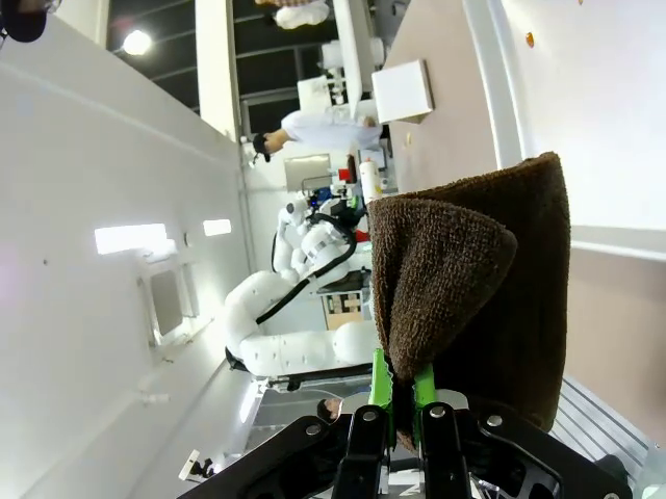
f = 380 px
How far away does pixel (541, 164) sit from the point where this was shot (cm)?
12.5
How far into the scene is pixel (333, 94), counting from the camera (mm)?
5155
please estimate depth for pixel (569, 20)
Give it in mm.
221
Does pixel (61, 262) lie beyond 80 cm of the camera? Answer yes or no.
yes
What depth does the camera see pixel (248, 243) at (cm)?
628.0
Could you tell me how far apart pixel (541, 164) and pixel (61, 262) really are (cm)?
236.6
